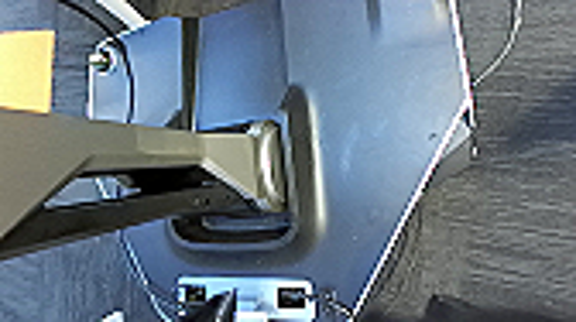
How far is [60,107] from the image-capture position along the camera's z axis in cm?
104.1

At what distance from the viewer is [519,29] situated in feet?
1.926

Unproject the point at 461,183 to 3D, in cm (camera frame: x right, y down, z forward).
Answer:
(37.1, 4.0, 61.1)

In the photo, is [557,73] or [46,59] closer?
[557,73]

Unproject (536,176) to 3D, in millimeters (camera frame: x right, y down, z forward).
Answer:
(493, 24, 570)

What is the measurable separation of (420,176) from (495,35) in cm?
44.6

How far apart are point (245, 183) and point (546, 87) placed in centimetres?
62.2

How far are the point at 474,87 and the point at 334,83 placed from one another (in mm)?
385

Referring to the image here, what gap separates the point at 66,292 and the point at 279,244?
0.996 meters

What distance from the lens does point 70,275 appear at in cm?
100.9

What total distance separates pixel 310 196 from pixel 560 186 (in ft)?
1.660

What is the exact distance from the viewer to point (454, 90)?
0.356m

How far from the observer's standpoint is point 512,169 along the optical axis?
584mm

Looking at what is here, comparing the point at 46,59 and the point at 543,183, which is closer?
the point at 543,183

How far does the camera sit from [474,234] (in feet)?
1.975

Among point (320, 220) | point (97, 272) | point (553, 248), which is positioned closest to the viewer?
point (320, 220)

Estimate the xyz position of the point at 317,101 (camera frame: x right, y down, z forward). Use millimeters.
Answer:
(52, -87, 415)

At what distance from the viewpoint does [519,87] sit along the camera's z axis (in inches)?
23.02

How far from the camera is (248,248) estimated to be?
43.5 centimetres

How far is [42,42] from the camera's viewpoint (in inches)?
41.78

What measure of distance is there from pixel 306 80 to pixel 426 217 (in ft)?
1.363

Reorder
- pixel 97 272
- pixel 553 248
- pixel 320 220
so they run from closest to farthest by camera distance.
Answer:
pixel 320 220, pixel 553 248, pixel 97 272

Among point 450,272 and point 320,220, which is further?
point 450,272
